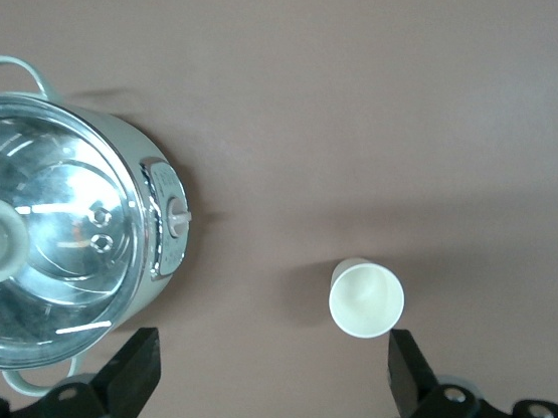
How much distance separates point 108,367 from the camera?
126 millimetres

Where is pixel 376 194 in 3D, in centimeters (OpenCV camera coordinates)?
(11.8, -1.8, 46.7)

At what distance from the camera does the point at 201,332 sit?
0.49 metres

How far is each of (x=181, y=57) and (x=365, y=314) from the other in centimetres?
35.7

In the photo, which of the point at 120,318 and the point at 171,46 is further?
the point at 171,46

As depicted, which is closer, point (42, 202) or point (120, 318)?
point (120, 318)

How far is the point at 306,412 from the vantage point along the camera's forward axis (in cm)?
49.1

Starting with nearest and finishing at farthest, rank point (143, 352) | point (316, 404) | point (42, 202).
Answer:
point (143, 352) → point (42, 202) → point (316, 404)

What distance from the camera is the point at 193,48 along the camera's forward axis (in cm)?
46.1

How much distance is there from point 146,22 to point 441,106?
1.195 ft

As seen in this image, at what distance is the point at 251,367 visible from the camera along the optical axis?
489 mm

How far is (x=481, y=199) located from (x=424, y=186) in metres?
0.07

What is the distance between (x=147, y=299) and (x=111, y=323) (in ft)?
0.16

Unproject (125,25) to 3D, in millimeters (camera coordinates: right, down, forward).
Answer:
(-180, -216, 461)

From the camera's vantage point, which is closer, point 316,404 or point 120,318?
point 120,318

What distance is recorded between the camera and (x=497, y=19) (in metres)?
0.45

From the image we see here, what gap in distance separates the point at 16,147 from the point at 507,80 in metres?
0.55

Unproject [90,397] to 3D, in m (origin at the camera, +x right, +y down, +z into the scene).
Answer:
(-0.053, 0.053, 0.113)

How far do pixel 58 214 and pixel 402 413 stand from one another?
14.96 inches

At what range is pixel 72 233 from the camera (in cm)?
39.0

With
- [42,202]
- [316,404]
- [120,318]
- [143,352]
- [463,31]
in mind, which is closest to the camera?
[143,352]

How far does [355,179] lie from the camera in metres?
0.47

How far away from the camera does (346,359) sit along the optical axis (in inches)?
19.05
